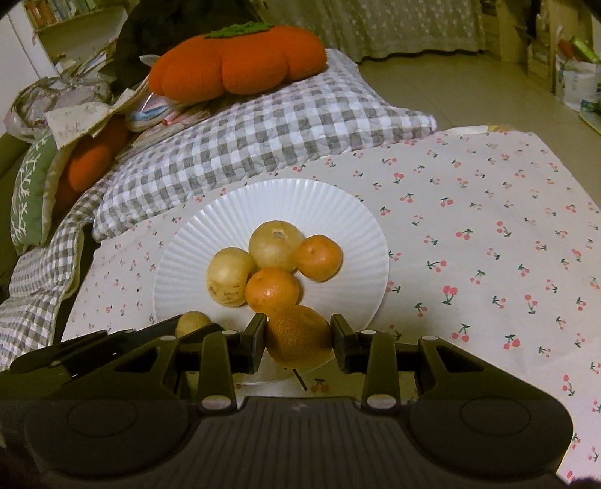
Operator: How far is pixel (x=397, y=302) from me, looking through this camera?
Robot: 21.3 cm.
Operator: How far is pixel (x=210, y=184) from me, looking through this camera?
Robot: 38.5 cm.
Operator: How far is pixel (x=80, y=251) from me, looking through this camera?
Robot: 41.3 cm.
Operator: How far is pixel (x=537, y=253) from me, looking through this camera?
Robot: 18.3 cm.
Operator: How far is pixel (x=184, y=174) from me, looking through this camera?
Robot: 38.4 cm.
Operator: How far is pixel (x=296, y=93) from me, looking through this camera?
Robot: 38.1 cm.
